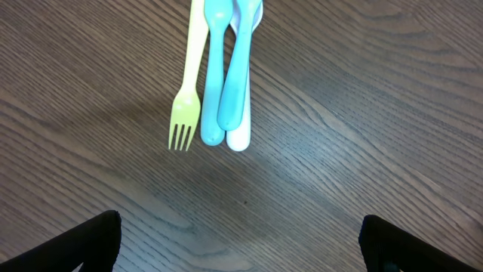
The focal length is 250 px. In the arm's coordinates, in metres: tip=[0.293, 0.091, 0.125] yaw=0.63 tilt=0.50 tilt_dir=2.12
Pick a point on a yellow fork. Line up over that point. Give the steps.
Yellow fork: pixel (186, 106)
Going straight down, the gripper lands at: (235, 179)
Error right in the image ≈ -0.044 m
Error up in the image ≈ 0.067 m
Image right, in the arm's axes = (cos(yaw), sin(yaw)) = (cos(0.63), sin(0.63)) = (0.808, 0.589)
Image up, in the arm's axes = (-sin(yaw), cos(yaw)) = (-0.589, 0.808)
Move = error right · image right + error up · image up = -0.044 · (0.808, 0.589) + 0.067 · (-0.589, 0.808) = (-0.075, 0.028) m
New position = tip + move = (0.293, 0.091) + (-0.075, 0.028) = (0.218, 0.119) m
Length of the move = √((-0.075)² + 0.028²) = 0.080 m
Already lined up (within 0.02 m)? 0.080 ≥ 0.02, so no
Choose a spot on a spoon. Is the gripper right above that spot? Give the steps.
Spoon: pixel (238, 135)
Going straight down, the gripper lands at: (235, 179)
Error right in the image ≈ 0.003 m
Error up in the image ≈ 0.040 m
Image right, in the arm's axes = (cos(yaw), sin(yaw)) = (cos(0.63), sin(0.63)) = (0.808, 0.589)
Image up, in the arm's axes = (-sin(yaw), cos(yaw)) = (-0.589, 0.808)
Move = error right · image right + error up · image up = 0.003 · (0.808, 0.589) + 0.040 · (-0.589, 0.808) = (-0.021, 0.034) m
New position = tip + move = (0.293, 0.091) + (-0.021, 0.034) = (0.272, 0.125) m
Length of the move = √((-0.021)² + 0.034²) = 0.040 m
Lined up (within 0.02 m)? 0.040 ≥ 0.02, so no
